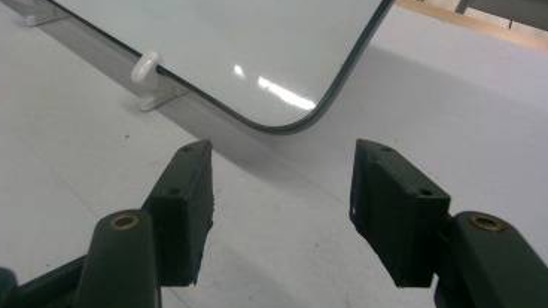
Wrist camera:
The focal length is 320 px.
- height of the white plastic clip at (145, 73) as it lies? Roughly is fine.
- 4 centimeters.
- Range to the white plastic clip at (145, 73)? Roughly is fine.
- 20 centimeters.
